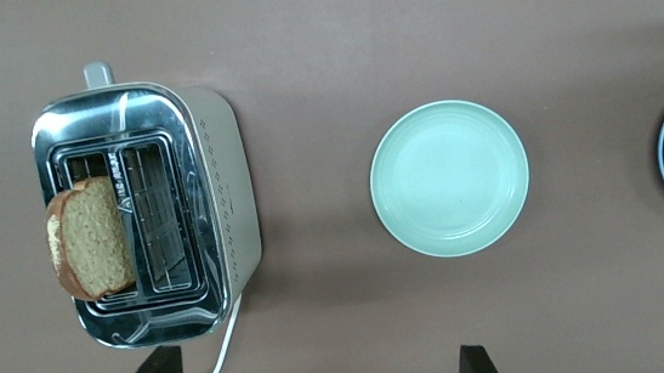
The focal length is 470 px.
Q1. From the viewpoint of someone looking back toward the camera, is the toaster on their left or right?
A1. Right.

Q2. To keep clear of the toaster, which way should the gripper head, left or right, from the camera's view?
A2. Right.

